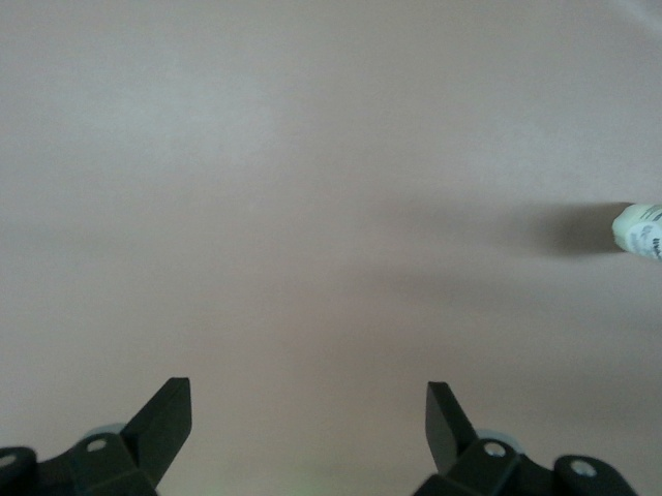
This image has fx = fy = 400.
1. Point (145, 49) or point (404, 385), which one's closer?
Point (145, 49)
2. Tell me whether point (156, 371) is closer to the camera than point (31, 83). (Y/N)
N
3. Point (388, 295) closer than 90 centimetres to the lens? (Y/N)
Y
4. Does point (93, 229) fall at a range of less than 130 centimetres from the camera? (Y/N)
Y
